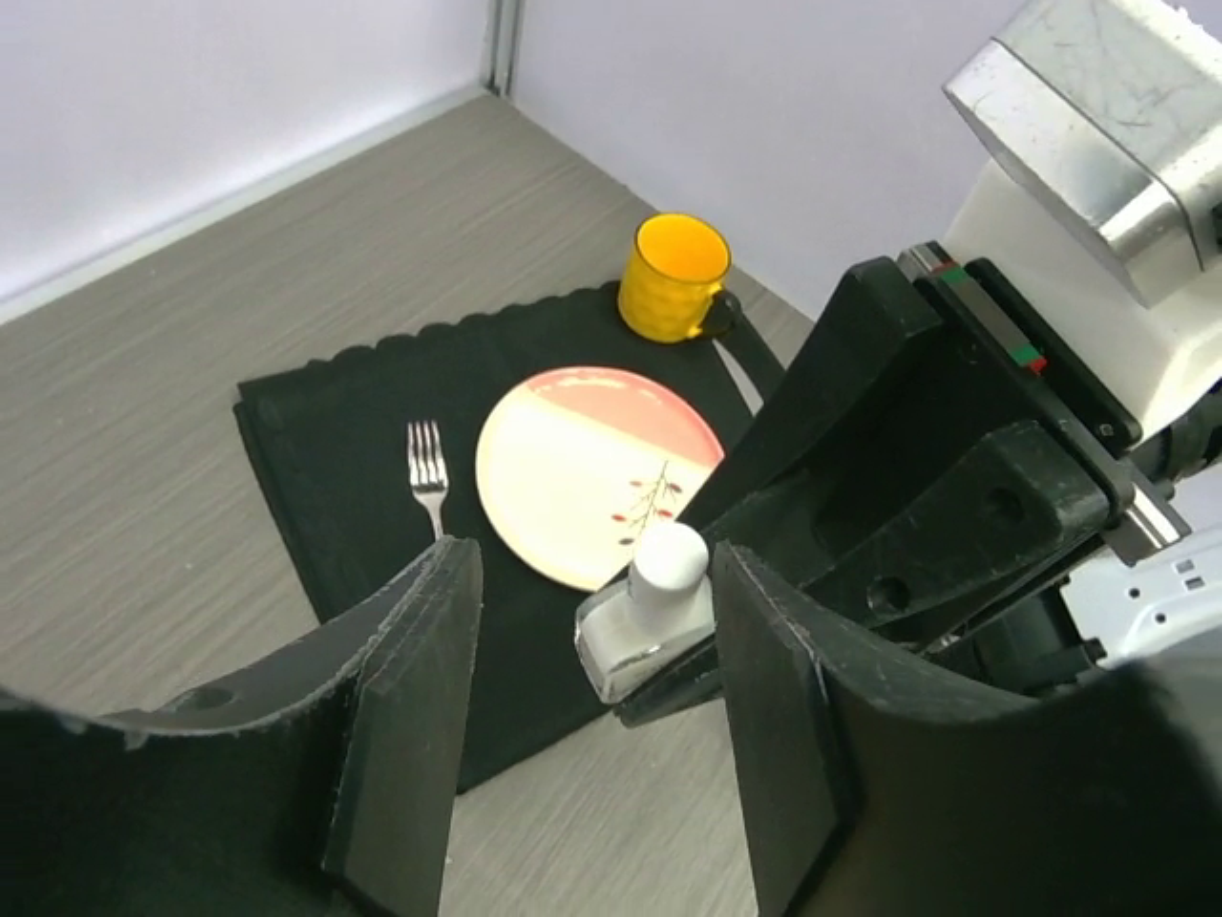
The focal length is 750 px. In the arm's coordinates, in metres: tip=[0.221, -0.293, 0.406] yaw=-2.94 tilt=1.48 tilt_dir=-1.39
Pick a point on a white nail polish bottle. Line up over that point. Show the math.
White nail polish bottle: pixel (652, 616)
Where the gripper would land: (479, 837)
Offset right in the image ≈ 0.016 m
Offset up in the image ≈ -0.002 m
Image right, in the arm's axes = (cos(yaw), sin(yaw)) = (cos(-2.94), sin(-2.94)) = (-0.980, -0.200)
Image up, in the arm's axes = (-sin(yaw), cos(yaw)) = (0.200, -0.980)
Move = offset right × image right + offset up × image up = 0.016 × (-0.980, -0.200) + (-0.002) × (0.200, -0.980) = (-0.016, -0.001) m
New position = tip + move = (0.221, -0.293) + (-0.016, -0.001) = (0.205, -0.294) m
Length of the move = √((-0.016)² + (-0.001)²) = 0.016 m
Lined up to begin with (within 0.02 m)? 0.016 < 0.02, so yes
